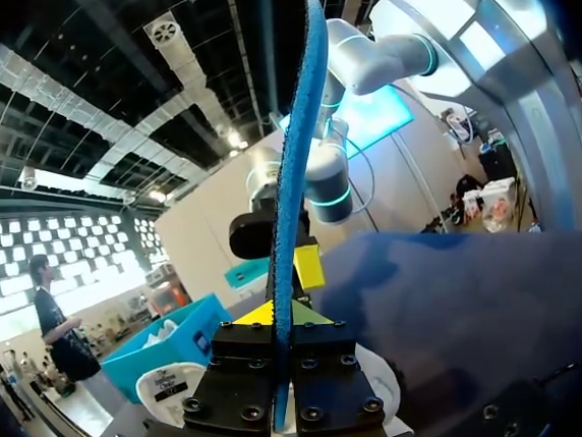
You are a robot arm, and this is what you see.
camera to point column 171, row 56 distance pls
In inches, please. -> 126.0 inches
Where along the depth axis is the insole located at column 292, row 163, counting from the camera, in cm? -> 6.9 centimeters
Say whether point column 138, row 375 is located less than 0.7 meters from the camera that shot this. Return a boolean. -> true
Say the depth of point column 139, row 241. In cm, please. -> 657.3 centimeters
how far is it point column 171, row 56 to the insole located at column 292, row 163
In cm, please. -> 543.4 centimeters
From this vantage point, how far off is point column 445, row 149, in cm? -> 222.4 centimeters
